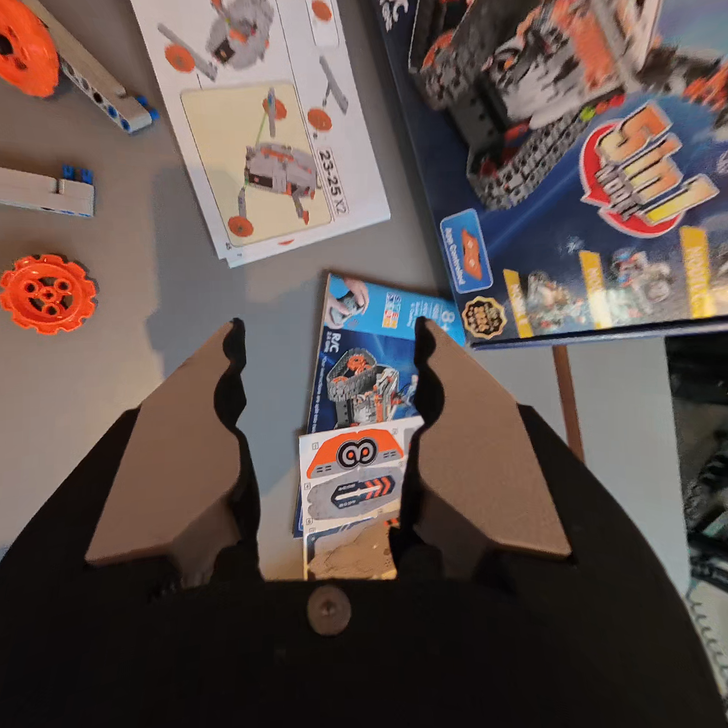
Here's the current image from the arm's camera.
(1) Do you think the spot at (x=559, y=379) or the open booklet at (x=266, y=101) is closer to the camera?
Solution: open booklet at (x=266, y=101)
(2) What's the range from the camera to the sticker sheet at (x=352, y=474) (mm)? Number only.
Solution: 276
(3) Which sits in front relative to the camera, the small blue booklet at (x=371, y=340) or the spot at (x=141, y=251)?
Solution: spot at (x=141, y=251)
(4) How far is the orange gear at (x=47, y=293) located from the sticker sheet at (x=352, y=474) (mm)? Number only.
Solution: 216
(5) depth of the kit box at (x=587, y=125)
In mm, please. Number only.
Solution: 195
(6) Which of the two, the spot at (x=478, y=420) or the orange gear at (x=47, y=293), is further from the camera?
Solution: orange gear at (x=47, y=293)
